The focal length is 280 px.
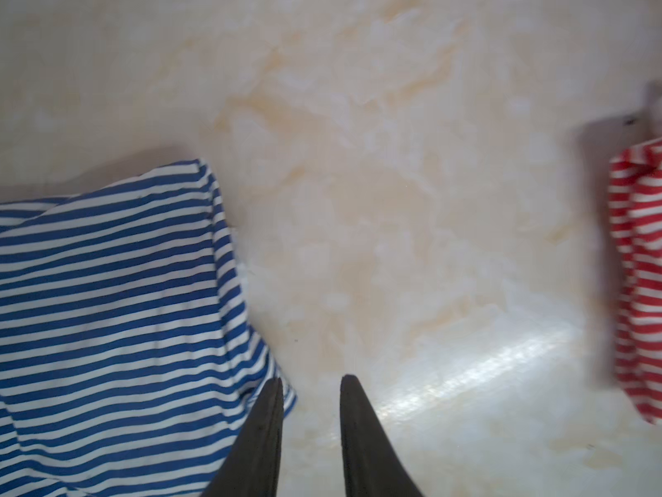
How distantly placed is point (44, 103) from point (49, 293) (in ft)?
0.413

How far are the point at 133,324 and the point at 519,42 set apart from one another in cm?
30.9

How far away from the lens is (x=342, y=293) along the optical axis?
0.643ft

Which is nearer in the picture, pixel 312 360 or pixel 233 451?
pixel 233 451

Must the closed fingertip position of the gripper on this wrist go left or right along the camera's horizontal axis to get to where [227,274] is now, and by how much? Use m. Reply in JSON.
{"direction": "left", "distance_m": 0.054}

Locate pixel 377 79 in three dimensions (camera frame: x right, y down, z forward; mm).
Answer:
(31, -110, 194)

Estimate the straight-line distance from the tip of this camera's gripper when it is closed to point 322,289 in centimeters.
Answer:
10.2

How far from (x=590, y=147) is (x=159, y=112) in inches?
11.88

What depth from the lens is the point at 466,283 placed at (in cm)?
20.3

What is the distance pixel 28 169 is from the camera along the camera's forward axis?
6.88 inches

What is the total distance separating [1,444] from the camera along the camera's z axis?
6.02 inches

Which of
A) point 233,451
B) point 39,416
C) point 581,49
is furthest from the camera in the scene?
point 581,49

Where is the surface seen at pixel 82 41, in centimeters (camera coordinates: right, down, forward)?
(-17.5, -13.6, 17.6)

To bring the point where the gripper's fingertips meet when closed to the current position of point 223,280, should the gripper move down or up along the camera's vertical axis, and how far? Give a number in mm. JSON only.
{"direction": "up", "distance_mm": 30}

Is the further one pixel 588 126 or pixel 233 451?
pixel 588 126

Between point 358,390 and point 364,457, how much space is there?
0.023 m

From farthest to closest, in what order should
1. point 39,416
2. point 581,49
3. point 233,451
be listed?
point 581,49
point 39,416
point 233,451

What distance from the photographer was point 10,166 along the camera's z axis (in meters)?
0.174

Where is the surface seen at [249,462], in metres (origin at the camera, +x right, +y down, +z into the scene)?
(-0.018, 0.044, 0.061)

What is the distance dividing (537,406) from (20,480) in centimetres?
34.0

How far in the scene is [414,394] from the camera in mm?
202

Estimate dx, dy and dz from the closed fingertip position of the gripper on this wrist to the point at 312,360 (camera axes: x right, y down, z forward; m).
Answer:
(-0.005, 0.025, 0.100)

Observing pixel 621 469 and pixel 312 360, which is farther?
pixel 621 469

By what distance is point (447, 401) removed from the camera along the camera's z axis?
0.204m

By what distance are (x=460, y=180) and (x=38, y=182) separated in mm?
295

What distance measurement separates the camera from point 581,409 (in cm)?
21.2

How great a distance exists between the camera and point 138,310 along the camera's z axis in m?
0.159
